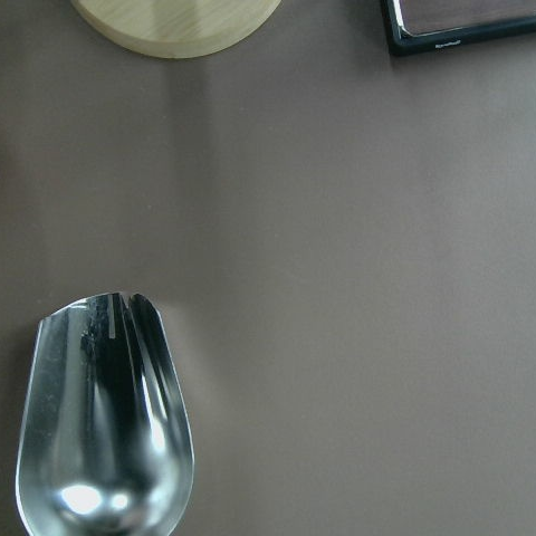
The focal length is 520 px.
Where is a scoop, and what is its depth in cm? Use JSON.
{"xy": [106, 455], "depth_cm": 29.5}
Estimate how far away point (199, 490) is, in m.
0.321
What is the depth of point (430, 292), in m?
0.322
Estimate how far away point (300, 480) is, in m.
0.322
